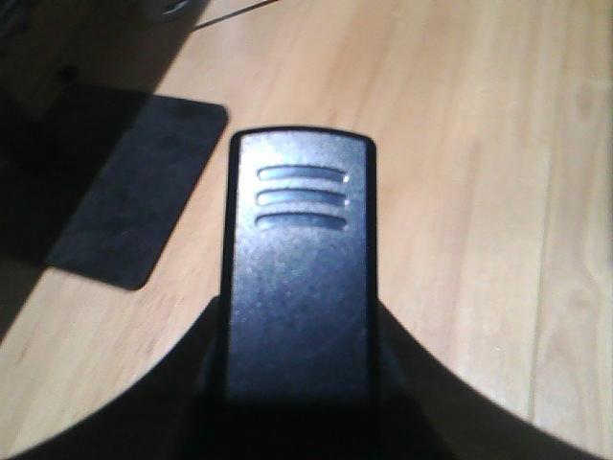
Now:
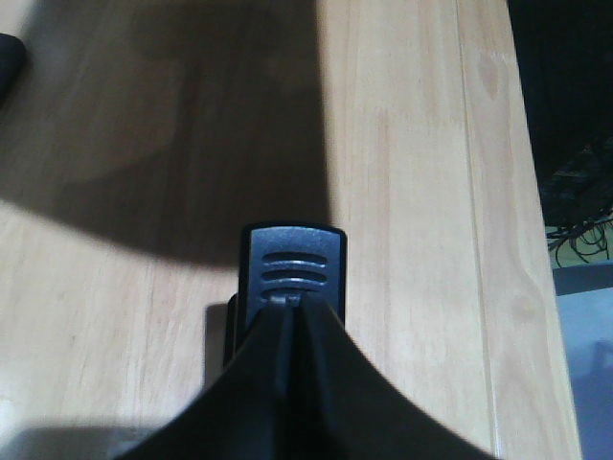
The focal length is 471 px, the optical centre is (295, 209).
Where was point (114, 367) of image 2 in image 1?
hidden
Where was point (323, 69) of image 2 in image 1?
[430, 108]
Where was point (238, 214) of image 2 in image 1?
hidden
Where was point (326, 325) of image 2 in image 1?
on the gripper
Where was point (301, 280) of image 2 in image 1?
moved
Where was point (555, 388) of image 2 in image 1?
[597, 363]
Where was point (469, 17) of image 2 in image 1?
[574, 50]
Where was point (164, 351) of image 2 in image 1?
hidden
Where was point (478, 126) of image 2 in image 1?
[565, 147]
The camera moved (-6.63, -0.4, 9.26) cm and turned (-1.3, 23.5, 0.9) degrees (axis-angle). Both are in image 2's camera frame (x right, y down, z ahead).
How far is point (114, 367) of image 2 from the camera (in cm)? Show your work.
Match in image 1: hidden, so can't triangulate
Estimated depth ≈ 18.7 cm
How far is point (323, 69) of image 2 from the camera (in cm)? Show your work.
Match in image 1: (430, 108)
Lens distortion: small
With the camera's turn undone = (430, 108) rotated by (1.3, -23.5, -0.9) degrees = (231, 99)
Disparity in x = 231 - 323 = -92 px
Pixels from centre = 231 - 295 = -64 px
Depth = (focal length × move right - pixels from centre × move ahead) / disparity = (471 × (-6.63) - (-64) × 9.26) / (-92) = (-3122.73 - (-592.64)) / (-92) = -2530.09 / (-92) = 27.5 cm
